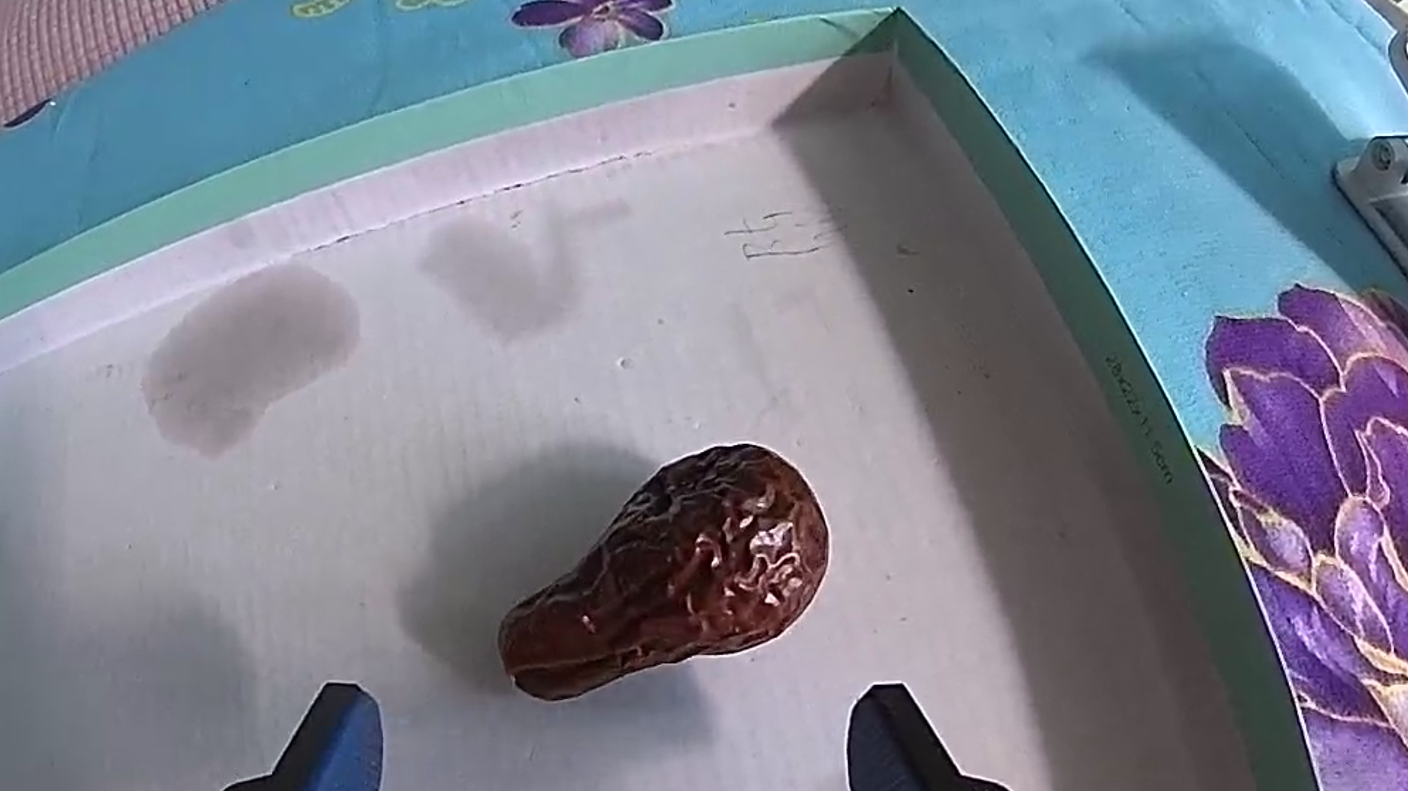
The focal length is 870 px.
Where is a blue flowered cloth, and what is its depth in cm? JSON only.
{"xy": [1183, 73], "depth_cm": 20.1}
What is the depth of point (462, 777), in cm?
15.0
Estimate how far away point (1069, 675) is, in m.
0.14
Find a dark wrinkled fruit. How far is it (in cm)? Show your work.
Pixel: (711, 560)
Endpoints: (503, 623), (823, 517)
Span in the image = √((823 - 503)² + (623 - 517)²) = 337 px
Physical span ≈ 5.5 cm
Depth = focal length × physical span / span in the image = 870 × 5.5 / 337 = 14.2 cm
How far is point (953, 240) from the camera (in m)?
0.18
